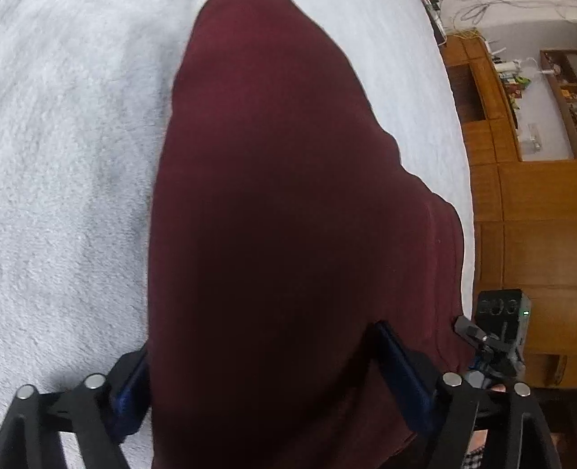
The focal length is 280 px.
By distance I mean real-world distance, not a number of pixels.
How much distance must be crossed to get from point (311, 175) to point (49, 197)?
0.102 metres

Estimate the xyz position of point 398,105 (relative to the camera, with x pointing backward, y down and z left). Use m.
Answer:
(-0.340, -0.182, -0.157)

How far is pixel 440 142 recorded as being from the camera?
48.2 cm

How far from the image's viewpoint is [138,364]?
7.5 centimetres

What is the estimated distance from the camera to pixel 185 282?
0.077 metres

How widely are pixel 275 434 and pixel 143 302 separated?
0.249 ft

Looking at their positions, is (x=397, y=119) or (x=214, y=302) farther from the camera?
(x=397, y=119)

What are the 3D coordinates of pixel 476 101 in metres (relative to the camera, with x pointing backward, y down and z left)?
(-1.495, -0.965, -1.365)

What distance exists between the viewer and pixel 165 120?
0.115 meters

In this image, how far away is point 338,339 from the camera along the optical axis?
10.6 cm

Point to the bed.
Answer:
(26, 166)

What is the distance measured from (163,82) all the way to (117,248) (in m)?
0.084

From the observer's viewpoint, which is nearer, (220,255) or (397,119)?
(220,255)

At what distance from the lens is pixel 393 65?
0.361 m

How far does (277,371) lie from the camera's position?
0.295 ft

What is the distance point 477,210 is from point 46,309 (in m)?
1.889

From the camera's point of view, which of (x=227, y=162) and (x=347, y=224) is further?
(x=347, y=224)

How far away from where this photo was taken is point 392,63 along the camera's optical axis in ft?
1.179
